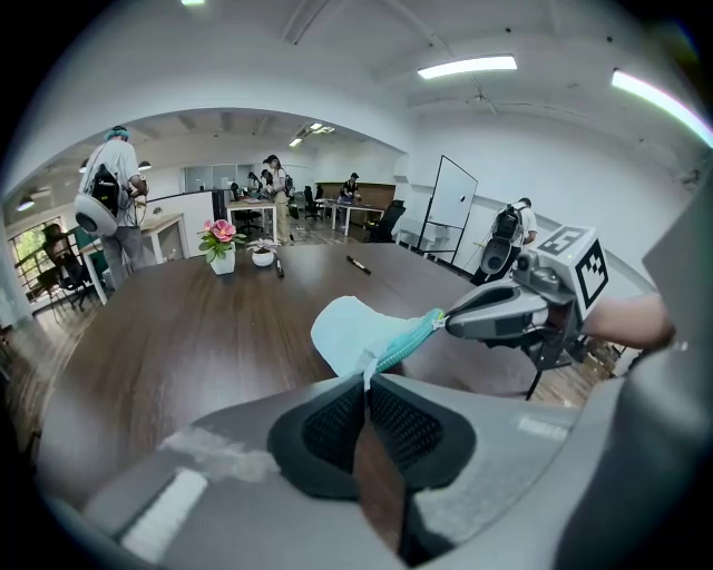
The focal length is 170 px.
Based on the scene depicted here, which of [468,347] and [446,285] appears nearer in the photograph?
[468,347]

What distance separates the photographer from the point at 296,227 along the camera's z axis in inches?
153.30

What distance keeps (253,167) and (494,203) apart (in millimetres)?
5727

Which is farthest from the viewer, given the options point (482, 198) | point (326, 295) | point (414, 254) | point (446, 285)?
point (482, 198)

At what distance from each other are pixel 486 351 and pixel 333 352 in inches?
12.11

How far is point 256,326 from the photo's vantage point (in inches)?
10.49

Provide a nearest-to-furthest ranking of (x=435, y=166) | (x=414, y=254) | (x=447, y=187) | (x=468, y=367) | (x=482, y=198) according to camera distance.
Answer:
1. (x=468, y=367)
2. (x=414, y=254)
3. (x=447, y=187)
4. (x=482, y=198)
5. (x=435, y=166)

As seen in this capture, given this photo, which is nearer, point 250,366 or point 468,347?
point 250,366

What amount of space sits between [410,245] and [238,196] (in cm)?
360.4

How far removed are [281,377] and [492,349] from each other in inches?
15.93

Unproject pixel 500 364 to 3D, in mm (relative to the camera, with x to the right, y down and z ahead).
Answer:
(275, 147, 262)

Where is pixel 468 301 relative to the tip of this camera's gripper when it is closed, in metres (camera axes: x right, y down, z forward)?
(0.119, -0.041, 0.072)

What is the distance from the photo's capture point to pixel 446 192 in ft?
6.086

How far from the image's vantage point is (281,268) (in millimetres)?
446

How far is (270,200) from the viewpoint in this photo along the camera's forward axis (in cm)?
244.4

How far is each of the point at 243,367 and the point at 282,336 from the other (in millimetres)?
79

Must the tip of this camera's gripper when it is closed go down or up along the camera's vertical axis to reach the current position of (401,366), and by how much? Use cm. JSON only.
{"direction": "down", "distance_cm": 6.5}

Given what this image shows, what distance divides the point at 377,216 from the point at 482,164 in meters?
2.476

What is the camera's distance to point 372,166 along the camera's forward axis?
3537 mm

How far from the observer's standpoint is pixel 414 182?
2.842 m

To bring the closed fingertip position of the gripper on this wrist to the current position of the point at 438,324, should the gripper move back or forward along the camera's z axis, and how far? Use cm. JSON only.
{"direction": "forward", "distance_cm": 5.9}

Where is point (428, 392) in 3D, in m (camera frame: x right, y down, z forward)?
(0.033, 0.051, 0.074)

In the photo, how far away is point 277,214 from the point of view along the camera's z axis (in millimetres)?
2433

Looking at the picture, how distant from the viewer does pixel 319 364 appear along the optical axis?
0.752 ft

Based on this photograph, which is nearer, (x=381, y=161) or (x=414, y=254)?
(x=414, y=254)

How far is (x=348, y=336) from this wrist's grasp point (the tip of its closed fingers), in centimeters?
10.9

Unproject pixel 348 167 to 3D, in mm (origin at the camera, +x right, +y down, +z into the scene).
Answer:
(-389, -3474, 4097)
